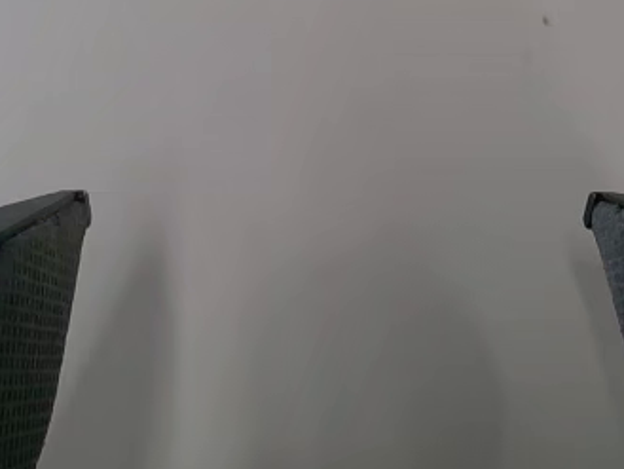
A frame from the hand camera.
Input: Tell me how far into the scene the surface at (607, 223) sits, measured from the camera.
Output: around 0.099 meters
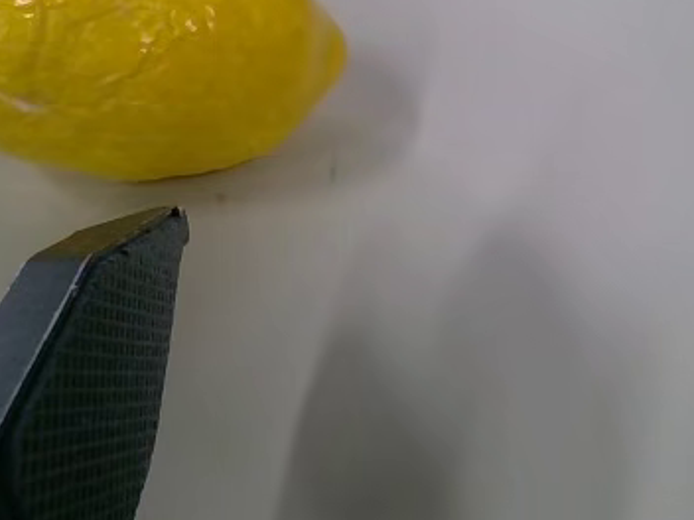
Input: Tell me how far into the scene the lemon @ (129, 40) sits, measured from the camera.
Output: around 0.129 meters
